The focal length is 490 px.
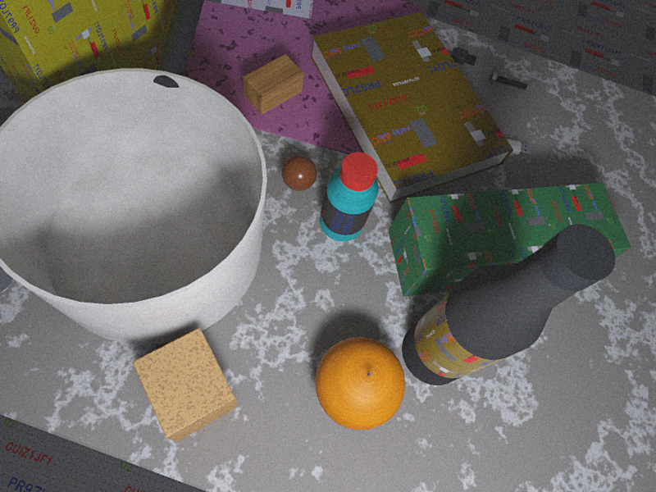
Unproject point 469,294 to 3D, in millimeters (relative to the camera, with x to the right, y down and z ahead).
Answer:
(90, 31, 314)

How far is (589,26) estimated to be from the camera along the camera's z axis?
1.95 meters

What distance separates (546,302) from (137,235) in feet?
1.15

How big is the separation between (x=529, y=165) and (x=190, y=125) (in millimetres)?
367

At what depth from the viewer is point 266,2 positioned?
581mm

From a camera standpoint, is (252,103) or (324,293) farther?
(252,103)

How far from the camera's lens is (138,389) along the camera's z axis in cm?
40.4

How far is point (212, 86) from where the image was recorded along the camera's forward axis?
0.54 metres

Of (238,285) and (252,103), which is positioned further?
(252,103)

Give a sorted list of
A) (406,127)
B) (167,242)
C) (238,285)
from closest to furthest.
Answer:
(238,285), (167,242), (406,127)

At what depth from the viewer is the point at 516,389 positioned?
44.5 cm

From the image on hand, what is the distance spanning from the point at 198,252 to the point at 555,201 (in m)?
0.33

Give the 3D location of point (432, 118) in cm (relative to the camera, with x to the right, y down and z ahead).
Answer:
(11.1, -13.5, 52.2)

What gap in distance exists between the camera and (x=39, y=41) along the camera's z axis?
1.239ft

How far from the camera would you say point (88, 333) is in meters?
0.42

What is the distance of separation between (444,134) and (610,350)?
0.875ft

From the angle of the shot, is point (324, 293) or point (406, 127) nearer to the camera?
point (324, 293)

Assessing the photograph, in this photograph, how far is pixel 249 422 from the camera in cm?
40.5

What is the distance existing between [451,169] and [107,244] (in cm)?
33.8

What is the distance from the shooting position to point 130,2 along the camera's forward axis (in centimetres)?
43.1

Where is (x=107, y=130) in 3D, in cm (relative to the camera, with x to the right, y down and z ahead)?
(-19.8, -10.3, 44.2)

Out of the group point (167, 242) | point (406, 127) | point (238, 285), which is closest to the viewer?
point (238, 285)

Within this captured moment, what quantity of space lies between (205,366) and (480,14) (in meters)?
1.94
